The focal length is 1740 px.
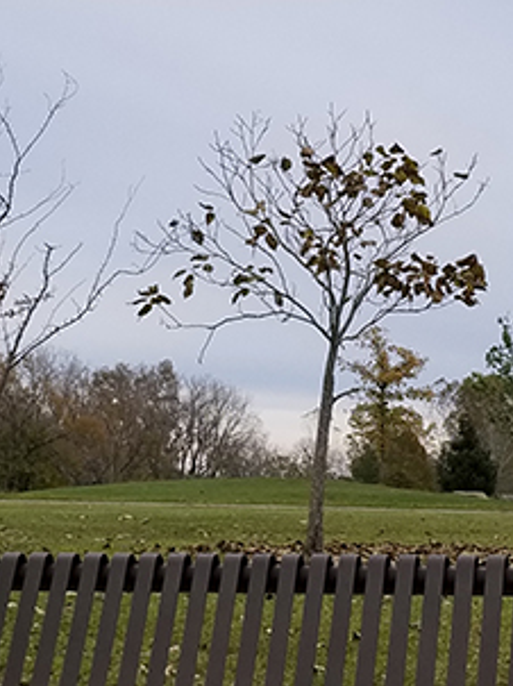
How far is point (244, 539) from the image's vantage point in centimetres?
936

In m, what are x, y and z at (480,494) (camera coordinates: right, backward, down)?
(1.40, -10.87, 0.95)

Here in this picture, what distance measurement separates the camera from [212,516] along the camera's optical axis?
10.5 meters

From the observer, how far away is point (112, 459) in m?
11.3

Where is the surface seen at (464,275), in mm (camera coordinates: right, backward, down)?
(1118, -9354, -360)

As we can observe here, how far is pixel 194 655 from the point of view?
3465 millimetres

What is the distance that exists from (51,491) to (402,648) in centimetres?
883

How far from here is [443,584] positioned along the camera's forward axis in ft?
11.2

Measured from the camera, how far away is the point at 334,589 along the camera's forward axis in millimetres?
3459

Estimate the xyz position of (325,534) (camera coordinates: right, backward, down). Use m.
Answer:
(0.40, -10.06, 1.11)

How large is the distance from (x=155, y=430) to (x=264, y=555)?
7556 millimetres

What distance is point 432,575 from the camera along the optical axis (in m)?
3.42

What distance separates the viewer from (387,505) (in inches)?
428

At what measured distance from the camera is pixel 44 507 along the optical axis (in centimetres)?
1116
